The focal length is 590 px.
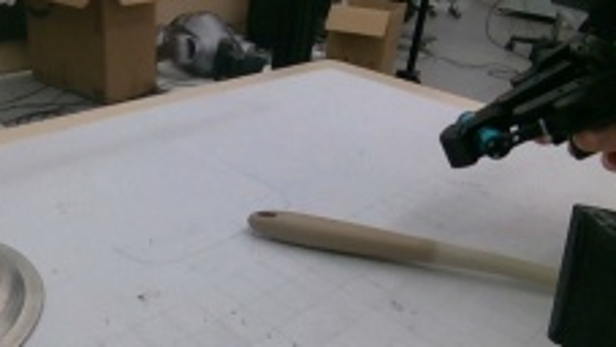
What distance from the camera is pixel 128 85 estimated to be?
234.7 centimetres

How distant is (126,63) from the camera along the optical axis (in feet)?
7.557

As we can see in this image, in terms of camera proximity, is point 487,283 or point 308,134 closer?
point 487,283

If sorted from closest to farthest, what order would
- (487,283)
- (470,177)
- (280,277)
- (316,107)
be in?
1. (280,277)
2. (487,283)
3. (470,177)
4. (316,107)

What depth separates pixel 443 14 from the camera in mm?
4451

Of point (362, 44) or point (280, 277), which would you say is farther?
point (362, 44)

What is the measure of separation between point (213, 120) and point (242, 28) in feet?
10.083

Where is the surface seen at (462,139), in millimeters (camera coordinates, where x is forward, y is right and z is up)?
(385, 93, 21)

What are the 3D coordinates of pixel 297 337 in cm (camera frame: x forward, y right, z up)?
(31.7, -0.7, -8.8)

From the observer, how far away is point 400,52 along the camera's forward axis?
3358 millimetres

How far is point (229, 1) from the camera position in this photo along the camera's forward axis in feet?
11.265

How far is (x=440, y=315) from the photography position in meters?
0.355

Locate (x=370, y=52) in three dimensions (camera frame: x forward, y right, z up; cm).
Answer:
(281.0, 27.3, 55.3)

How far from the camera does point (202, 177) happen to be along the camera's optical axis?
476mm

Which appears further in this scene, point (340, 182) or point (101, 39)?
point (101, 39)

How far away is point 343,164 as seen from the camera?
54.3 centimetres

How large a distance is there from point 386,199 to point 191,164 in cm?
16.5

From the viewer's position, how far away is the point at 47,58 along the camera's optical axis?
242.5 centimetres

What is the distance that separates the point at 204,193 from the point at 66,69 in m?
2.186

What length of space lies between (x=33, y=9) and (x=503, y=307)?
249.8 cm

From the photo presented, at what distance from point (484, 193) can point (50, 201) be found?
1.152 ft

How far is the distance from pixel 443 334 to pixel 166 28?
260.5 centimetres

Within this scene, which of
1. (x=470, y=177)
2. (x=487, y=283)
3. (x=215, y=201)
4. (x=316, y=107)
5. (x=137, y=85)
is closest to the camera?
(x=487, y=283)
